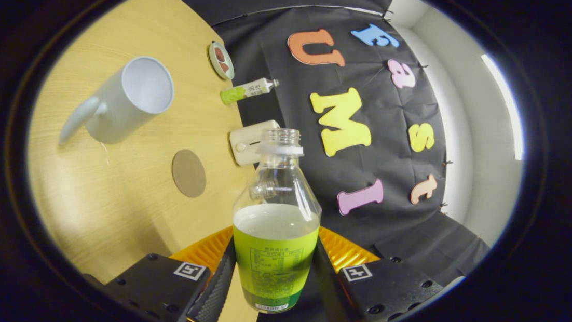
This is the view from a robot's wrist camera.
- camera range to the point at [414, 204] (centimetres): 87.8
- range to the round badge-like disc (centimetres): 53.4
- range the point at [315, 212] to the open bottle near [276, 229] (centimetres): 3.1
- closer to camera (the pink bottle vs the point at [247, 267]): No pink bottle visible
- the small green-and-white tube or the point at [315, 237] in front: point at [315, 237]
